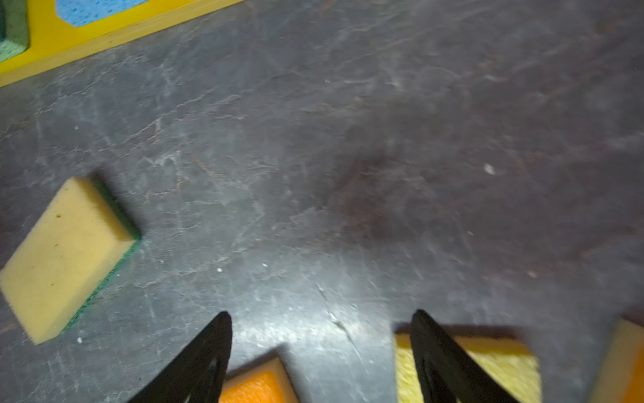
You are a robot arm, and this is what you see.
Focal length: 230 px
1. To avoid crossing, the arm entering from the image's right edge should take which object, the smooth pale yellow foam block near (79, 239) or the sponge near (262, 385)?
the sponge
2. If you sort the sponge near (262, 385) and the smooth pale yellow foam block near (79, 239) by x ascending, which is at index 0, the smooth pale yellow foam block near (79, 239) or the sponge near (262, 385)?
the smooth pale yellow foam block
